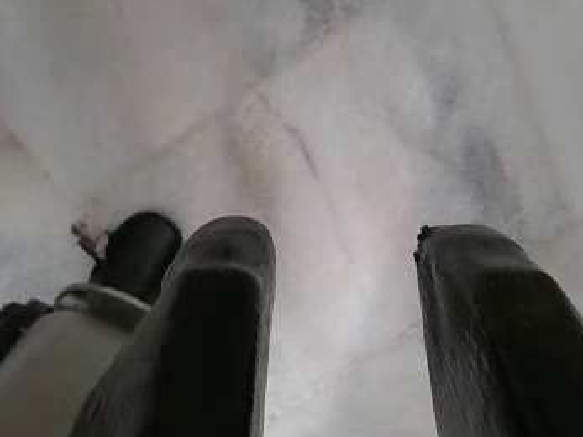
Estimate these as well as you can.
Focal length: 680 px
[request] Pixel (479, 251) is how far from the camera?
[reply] 8.4 cm.
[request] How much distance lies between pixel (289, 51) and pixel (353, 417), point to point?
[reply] 36.4 cm.
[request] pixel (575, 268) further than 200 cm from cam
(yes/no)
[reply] No.
